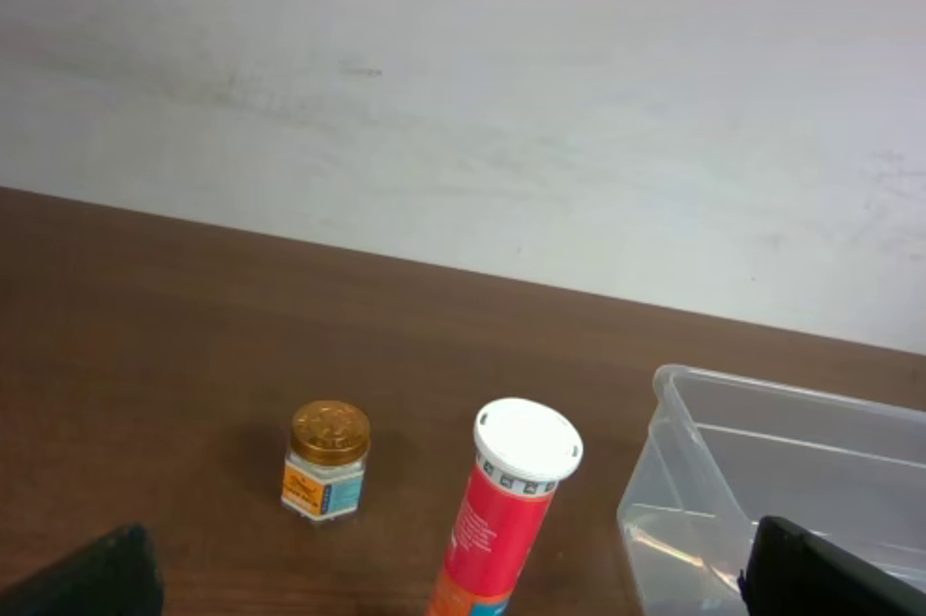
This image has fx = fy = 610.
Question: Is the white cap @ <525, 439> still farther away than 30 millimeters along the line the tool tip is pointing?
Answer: Yes

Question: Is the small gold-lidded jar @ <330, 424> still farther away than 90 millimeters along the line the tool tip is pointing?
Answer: Yes

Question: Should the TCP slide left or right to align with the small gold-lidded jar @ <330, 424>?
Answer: Left

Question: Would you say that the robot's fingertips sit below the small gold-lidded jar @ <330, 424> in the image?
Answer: Yes

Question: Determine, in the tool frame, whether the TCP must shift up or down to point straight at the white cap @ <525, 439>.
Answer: Down

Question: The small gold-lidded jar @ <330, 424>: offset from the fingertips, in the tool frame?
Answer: Left: 0.06 meters, then down: 0.10 meters, then forward: 0.18 meters

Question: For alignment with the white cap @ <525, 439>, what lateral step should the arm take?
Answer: Right: 0.02 meters

